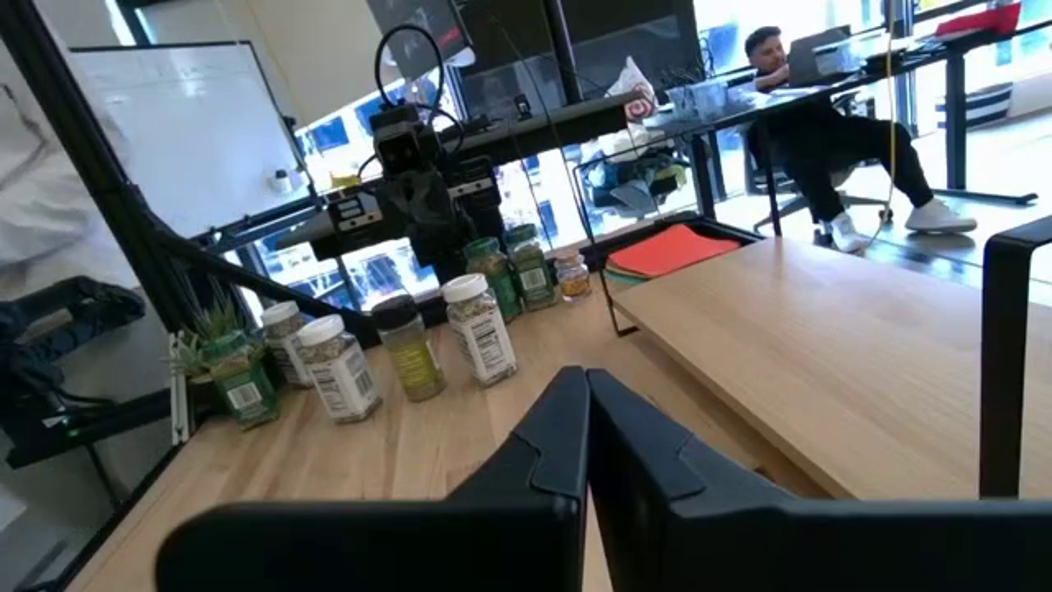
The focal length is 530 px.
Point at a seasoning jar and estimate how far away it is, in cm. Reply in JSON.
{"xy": [477, 323], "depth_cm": 51.8}
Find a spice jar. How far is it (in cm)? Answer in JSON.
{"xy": [334, 359], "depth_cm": 52.3}
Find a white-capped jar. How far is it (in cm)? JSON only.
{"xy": [283, 319], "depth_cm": 64.9}
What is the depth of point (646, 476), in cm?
6.4
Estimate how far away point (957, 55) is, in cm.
237.0
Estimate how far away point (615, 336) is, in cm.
55.9
